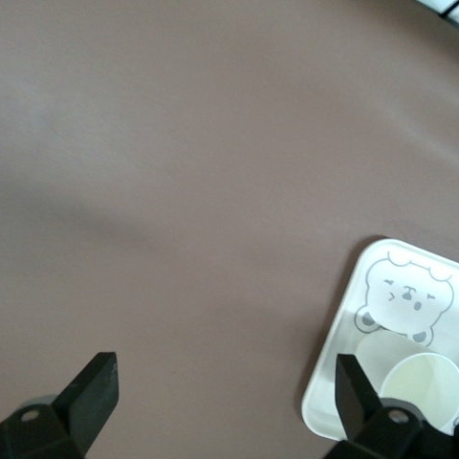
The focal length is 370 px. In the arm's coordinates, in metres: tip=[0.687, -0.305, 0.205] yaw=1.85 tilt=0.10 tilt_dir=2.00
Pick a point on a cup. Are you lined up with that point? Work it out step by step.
Cup: at (403, 370)
Where the gripper would land: (218, 281)
Gap right in the image ≈ 0.157 m
Gap up in the image ≈ -0.070 m
Image right, in the arm's axes = (cos(yaw), sin(yaw)) = (cos(1.85), sin(1.85)) = (-0.276, 0.961)
Image up, in the arm's axes = (-sin(yaw), cos(yaw)) = (-0.961, -0.276)
Move = gap right × image right + gap up × image up = 0.157 × (-0.276, 0.961) + (-0.070) × (-0.961, -0.276) = (0.024, 0.170) m
New position = tip + move = (0.687, -0.305) + (0.024, 0.170) = (0.711, -0.135) m
Distance to move = √(0.024² + 0.170²) = 0.172 m
Lined up (within 0.02 m)? 0.172 ≥ 0.02, so no
